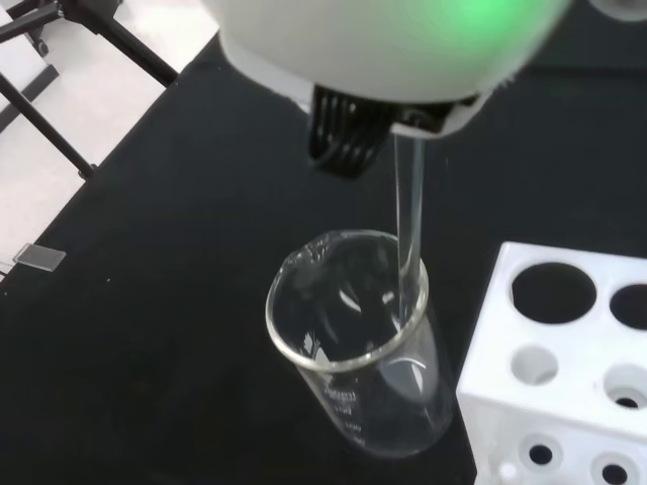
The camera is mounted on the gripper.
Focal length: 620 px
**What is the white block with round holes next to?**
It is next to the clear glass beaker.

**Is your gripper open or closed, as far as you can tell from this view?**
I can't tell for sure, because the gripper's jaws aren't clearly visible in this view.

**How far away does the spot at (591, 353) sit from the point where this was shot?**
8.5 in

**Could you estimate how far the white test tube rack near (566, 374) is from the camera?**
8.4 in

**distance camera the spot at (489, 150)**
16.3 in

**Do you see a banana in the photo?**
No, there isn't one.

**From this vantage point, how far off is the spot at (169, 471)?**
12.9 in

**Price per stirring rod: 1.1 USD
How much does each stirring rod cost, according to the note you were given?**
Each stirring rod costs 1.1 USD.

